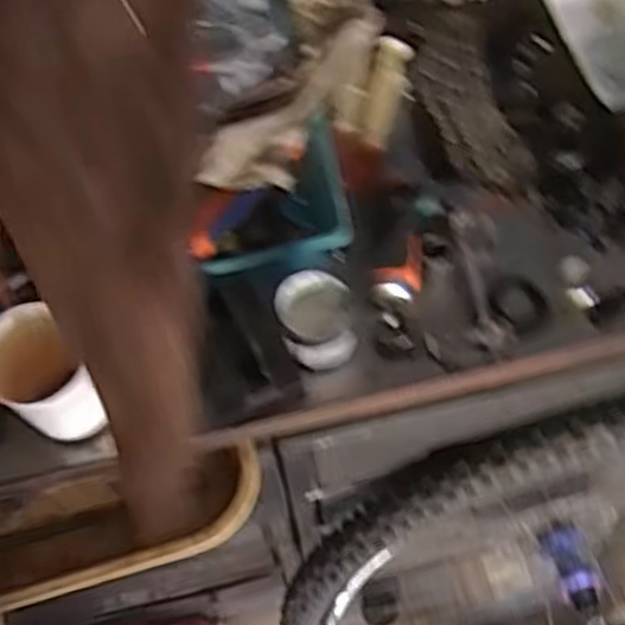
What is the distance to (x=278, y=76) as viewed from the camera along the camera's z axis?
2.370 ft

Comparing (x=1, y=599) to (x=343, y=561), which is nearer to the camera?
(x=1, y=599)

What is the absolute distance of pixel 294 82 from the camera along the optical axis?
0.720 metres

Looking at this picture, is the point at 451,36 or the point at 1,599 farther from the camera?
the point at 451,36

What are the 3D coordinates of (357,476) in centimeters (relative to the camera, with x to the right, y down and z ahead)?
(4.6, 16.2, 89.1)

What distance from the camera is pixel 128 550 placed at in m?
0.693

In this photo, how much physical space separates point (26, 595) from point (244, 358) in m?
0.245

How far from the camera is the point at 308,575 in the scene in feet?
3.112

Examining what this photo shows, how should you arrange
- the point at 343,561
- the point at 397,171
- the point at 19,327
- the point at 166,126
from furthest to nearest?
the point at 343,561 → the point at 397,171 → the point at 19,327 → the point at 166,126

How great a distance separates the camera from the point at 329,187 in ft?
2.257

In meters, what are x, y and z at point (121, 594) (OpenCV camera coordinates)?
(-0.229, 0.340, 1.099)

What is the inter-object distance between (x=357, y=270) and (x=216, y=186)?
125 millimetres

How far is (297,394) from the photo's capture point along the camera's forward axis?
2.047 feet

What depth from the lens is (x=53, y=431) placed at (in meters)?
0.594

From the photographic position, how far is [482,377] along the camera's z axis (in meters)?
0.637

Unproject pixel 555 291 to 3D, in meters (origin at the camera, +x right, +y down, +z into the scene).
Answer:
(0.186, -0.017, 0.671)

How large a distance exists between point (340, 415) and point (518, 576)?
3.010 ft

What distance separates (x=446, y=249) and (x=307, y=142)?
0.142m

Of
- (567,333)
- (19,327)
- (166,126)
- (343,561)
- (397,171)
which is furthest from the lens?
(343,561)

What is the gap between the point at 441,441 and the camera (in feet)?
2.774

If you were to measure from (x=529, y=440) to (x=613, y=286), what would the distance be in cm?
22.0

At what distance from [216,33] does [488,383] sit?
0.360 meters

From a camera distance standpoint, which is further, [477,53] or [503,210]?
[477,53]
